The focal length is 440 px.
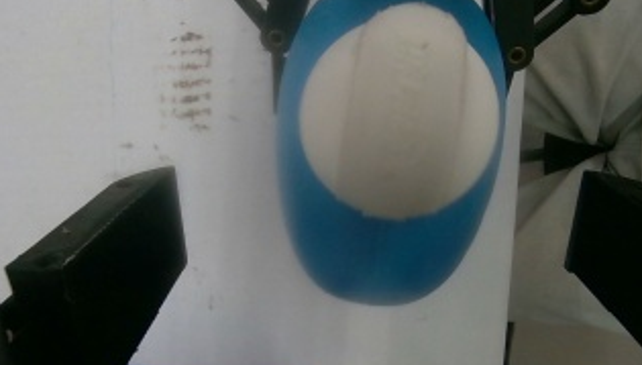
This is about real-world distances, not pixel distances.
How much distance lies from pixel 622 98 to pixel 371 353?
1.121 ft

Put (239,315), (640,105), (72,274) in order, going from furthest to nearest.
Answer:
(640,105) → (239,315) → (72,274)

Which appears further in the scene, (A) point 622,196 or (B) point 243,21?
(B) point 243,21

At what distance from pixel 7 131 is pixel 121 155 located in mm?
96

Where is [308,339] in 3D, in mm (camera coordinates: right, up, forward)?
(-9, -118, 335)

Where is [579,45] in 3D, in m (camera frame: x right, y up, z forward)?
(0.249, 0.131, 0.414)

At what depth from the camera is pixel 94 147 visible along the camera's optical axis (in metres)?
0.340

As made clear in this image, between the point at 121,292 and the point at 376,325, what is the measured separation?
0.902ft

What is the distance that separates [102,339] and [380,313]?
0.274m

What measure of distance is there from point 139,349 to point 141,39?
0.238 m

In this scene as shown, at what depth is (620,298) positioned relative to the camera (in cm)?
8.3

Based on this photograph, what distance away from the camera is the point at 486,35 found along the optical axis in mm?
95

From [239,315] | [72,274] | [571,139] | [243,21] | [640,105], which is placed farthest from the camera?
[571,139]

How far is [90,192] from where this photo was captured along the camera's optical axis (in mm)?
344

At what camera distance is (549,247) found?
0.428 meters

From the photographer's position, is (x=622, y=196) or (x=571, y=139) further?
(x=571, y=139)

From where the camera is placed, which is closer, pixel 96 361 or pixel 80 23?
pixel 96 361

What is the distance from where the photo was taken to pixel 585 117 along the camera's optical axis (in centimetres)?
44.3

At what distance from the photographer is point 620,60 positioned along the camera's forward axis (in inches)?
16.00

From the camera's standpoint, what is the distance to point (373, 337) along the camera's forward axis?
12.97 inches

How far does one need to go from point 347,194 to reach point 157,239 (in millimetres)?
41

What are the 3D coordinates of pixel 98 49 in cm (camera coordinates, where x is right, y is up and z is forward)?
(-16.6, 9.9, 33.2)

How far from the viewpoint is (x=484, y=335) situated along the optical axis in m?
0.318
